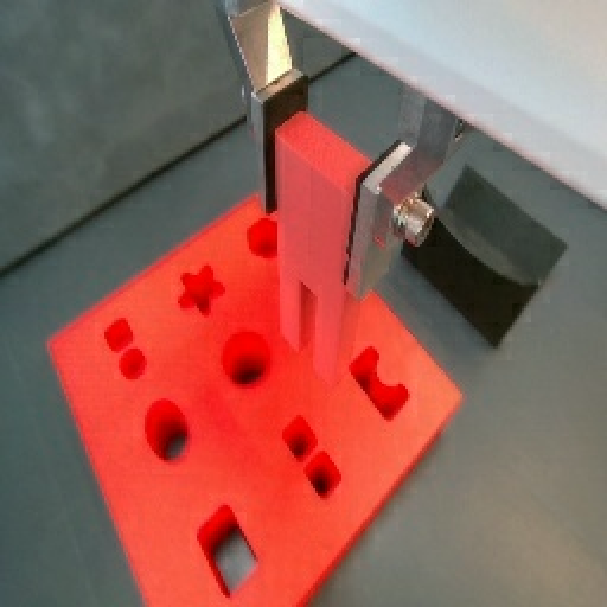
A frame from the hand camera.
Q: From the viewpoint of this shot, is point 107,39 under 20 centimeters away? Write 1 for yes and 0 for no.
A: 0
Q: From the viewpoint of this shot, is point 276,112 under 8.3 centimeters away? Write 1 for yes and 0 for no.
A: 0
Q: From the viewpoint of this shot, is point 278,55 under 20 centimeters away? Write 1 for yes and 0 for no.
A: 1
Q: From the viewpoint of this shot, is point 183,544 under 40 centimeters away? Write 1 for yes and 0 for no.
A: 1
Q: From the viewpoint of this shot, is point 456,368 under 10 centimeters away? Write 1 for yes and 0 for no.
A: 0
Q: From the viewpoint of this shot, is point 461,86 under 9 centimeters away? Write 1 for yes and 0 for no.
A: 1
